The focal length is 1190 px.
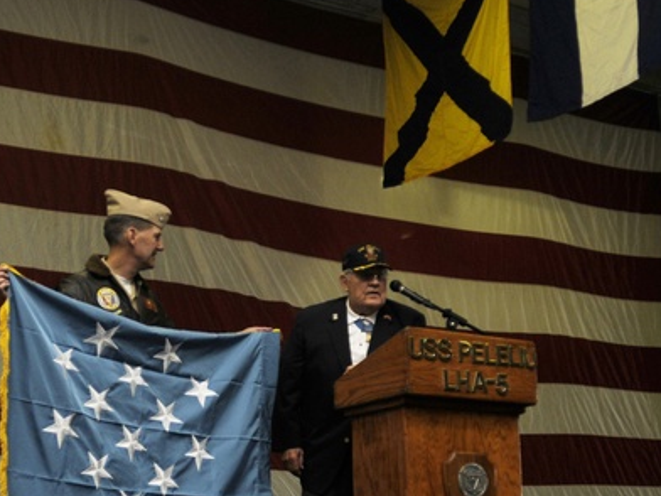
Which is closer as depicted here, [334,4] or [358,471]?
[358,471]

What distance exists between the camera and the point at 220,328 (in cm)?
727

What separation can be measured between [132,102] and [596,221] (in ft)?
13.6

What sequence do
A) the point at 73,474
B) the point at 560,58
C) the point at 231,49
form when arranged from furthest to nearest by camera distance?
the point at 231,49, the point at 560,58, the point at 73,474

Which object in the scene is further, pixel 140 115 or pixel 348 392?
pixel 140 115

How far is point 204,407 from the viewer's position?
3788mm

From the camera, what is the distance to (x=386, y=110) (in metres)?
7.91

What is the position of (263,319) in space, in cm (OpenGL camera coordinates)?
(-43, -46, -757)

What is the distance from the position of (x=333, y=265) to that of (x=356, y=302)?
403 centimetres

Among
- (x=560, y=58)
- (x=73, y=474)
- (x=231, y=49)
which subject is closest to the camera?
(x=73, y=474)

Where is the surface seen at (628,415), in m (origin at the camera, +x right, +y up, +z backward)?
(2.31, -1.32, -9.35)

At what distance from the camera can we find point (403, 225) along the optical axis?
8.60 metres

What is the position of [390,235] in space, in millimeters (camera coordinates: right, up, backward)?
(418, 82, -8534)

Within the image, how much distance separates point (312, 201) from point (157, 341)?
4.48 meters

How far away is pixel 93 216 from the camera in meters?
7.05

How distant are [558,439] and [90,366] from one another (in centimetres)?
596

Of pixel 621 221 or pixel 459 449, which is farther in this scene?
pixel 621 221

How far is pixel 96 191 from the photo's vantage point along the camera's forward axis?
7078 millimetres

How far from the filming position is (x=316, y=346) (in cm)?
408

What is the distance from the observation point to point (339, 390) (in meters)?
3.76

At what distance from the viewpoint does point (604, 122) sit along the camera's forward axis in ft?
33.0

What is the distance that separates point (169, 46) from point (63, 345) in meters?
4.46

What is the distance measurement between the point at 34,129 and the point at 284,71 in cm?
198
